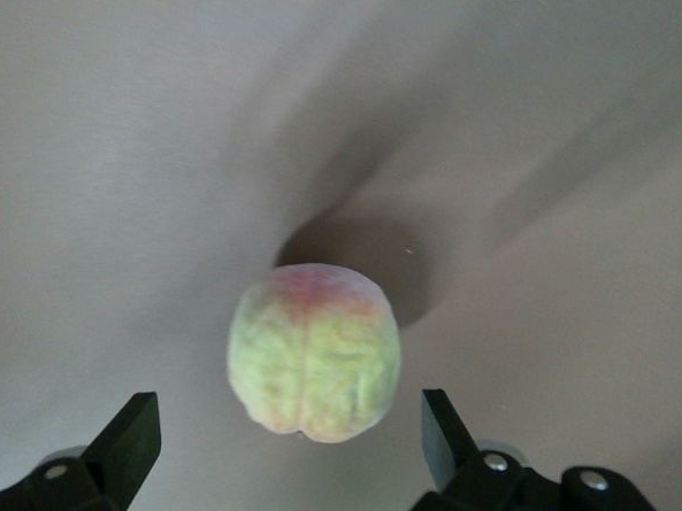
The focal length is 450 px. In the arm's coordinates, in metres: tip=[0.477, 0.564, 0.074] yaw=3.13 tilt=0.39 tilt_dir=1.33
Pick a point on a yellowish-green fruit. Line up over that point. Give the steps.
Yellowish-green fruit: pixel (314, 350)
Spot straight below the gripper: (290, 398)
Error right in the image ~ 0.008 m
Error up in the image ~ 0.017 m
Image right, in the arm's axes = (cos(yaw), sin(yaw)) = (cos(3.13), sin(3.13)) = (-1.000, 0.012)
Image up, in the arm's axes = (-sin(yaw), cos(yaw)) = (-0.012, -1.000)
Move = error right * image right + error up * image up = 0.008 * (-1.000, 0.012) + 0.017 * (-0.012, -1.000) = (-0.008, -0.017) m
Target = tip + move = (0.477, 0.564) + (-0.008, -0.017) = (0.469, 0.547) m
Length of the move = sqrt((-0.008)**2 + (-0.017)**2) = 0.019 m
Lined up to begin with (within 0.02 m)? 0.019 < 0.02, so yes
